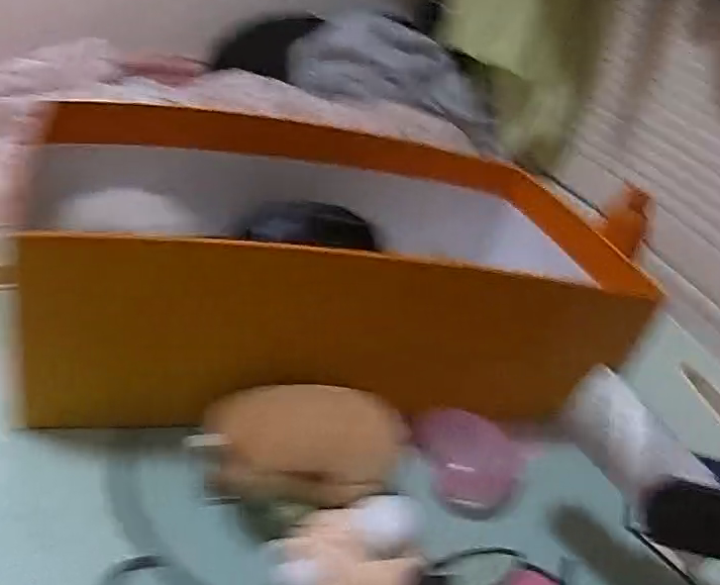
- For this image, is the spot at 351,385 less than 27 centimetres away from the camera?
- Yes.
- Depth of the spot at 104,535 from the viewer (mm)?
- That's 148 millimetres.
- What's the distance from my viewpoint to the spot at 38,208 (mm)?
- Maybe 242 millimetres.
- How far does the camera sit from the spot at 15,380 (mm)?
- Looks like 155 millimetres.
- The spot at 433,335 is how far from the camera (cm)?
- Roughly 19.9 centimetres.
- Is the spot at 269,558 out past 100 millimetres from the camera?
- Yes.
